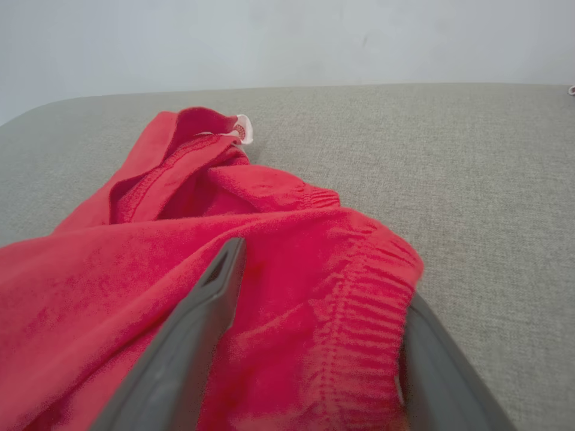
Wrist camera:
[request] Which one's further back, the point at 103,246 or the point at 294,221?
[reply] point at 103,246
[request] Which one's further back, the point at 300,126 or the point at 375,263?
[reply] point at 300,126
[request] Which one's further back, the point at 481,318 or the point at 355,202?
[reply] point at 355,202
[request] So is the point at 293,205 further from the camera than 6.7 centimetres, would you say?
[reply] yep
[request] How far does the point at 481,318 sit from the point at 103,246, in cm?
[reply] 17.1
